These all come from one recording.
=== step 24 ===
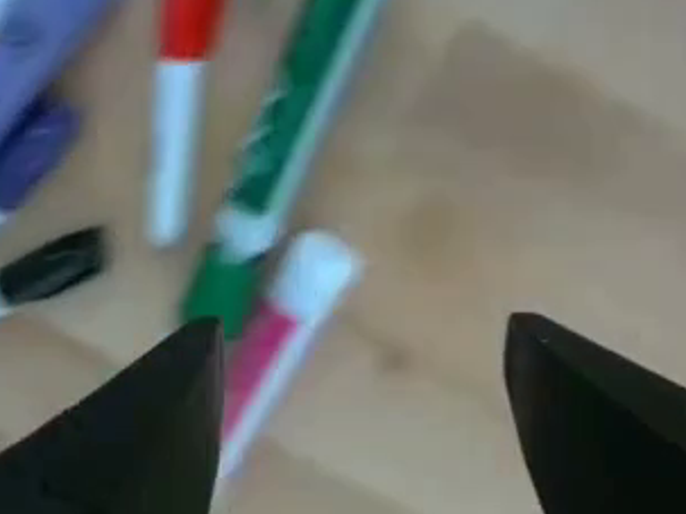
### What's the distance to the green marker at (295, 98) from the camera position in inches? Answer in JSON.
{"result_in": 7.0}

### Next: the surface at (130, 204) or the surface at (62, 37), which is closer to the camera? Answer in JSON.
{"result": "surface at (62, 37)"}

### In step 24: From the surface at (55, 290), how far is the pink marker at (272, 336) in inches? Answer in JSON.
{"result_in": 2.5}

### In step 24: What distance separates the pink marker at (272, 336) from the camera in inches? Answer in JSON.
{"result_in": 8.0}

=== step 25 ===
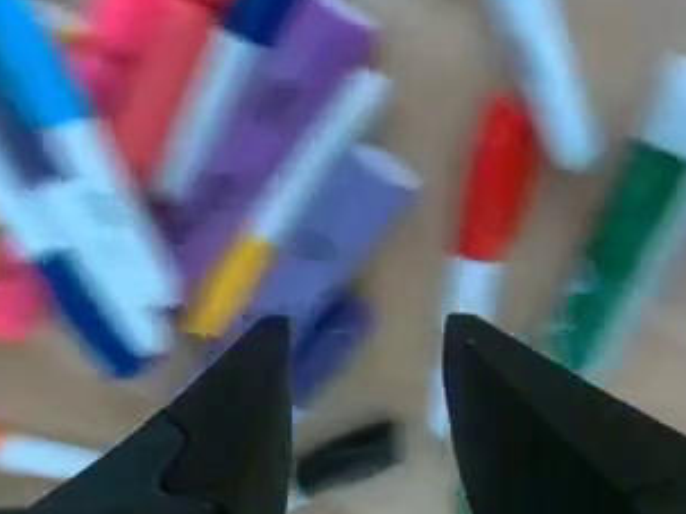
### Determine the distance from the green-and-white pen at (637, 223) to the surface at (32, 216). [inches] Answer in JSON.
{"result_in": 5.6}

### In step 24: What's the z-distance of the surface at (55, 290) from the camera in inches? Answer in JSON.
{"result_in": 8.2}

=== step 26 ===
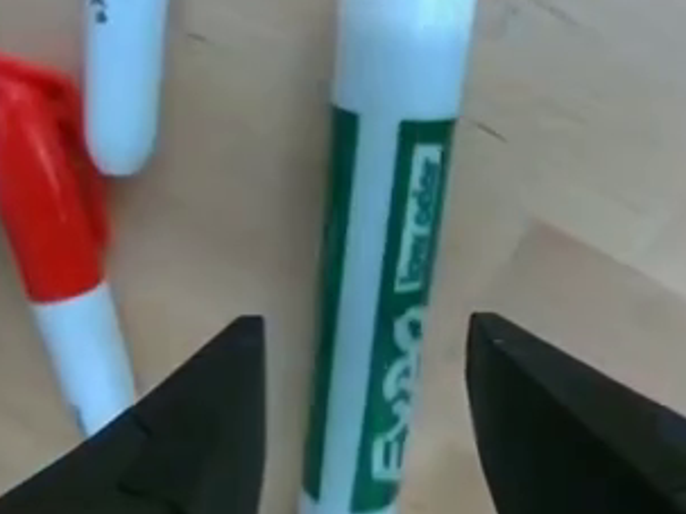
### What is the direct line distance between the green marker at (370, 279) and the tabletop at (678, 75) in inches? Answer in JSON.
{"result_in": 2.3}

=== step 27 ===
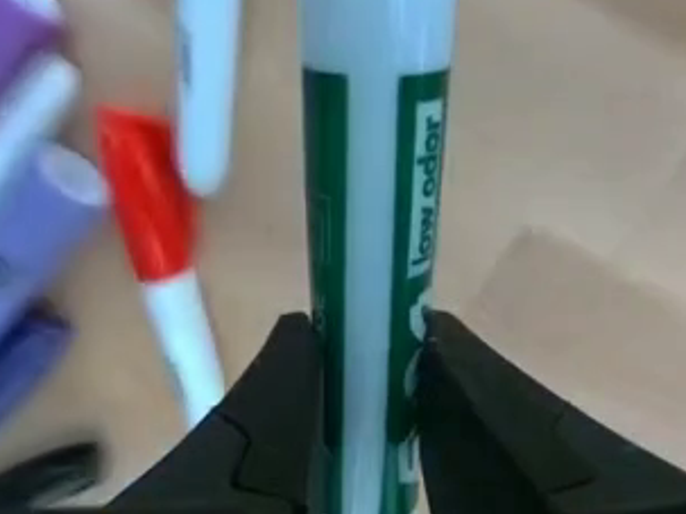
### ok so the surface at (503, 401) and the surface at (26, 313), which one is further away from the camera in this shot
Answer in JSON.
{"result": "surface at (26, 313)"}

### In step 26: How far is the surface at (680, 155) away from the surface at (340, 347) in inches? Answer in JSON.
{"result_in": 2.5}

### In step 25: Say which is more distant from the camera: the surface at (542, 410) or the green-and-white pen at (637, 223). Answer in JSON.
{"result": "green-and-white pen at (637, 223)"}

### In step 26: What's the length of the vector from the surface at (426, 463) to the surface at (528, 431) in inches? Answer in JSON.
{"result_in": 2.1}

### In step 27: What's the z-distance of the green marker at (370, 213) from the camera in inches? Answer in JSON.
{"result_in": 3.3}

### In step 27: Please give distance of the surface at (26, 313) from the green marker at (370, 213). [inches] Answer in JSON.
{"result_in": 4.5}

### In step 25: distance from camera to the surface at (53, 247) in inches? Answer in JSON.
{"result_in": 7.3}

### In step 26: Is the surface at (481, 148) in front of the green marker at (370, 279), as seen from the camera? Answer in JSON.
{"result": false}

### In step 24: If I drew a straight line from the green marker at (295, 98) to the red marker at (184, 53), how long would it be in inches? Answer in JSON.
{"result_in": 1.2}

